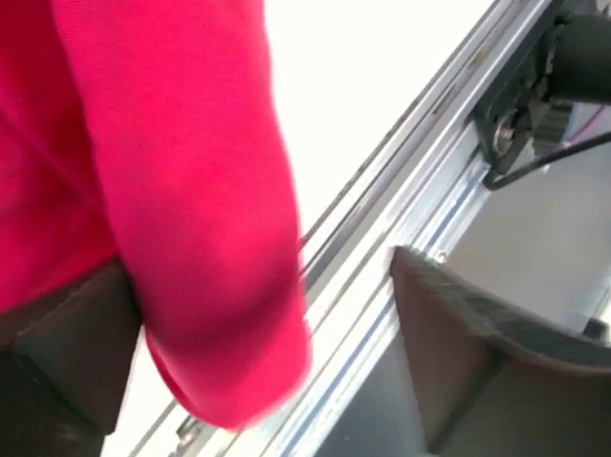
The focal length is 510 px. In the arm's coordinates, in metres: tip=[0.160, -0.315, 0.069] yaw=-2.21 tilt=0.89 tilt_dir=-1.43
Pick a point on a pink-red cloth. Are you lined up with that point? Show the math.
Pink-red cloth: pixel (182, 180)
Where the gripper would land, going straight down: (269, 254)
Offset right in the image ~ -0.031 m
Offset up in the image ~ 0.030 m
Image right, in the arm's axes = (cos(yaw), sin(yaw)) = (cos(-2.21), sin(-2.21)) = (-0.597, -0.803)
Image up, in the arm's axes = (-sin(yaw), cos(yaw)) = (0.803, -0.597)
Move = offset right * image right + offset up * image up = -0.031 * (-0.597, -0.803) + 0.030 * (0.803, -0.597) = (0.043, 0.007) m
New position = tip + move = (0.160, -0.315) + (0.043, 0.007) = (0.203, -0.308) m
Distance to move = sqrt(0.043**2 + 0.007**2) = 0.044 m
Lined up (within 0.02 m)? 0.044 >= 0.02, so no
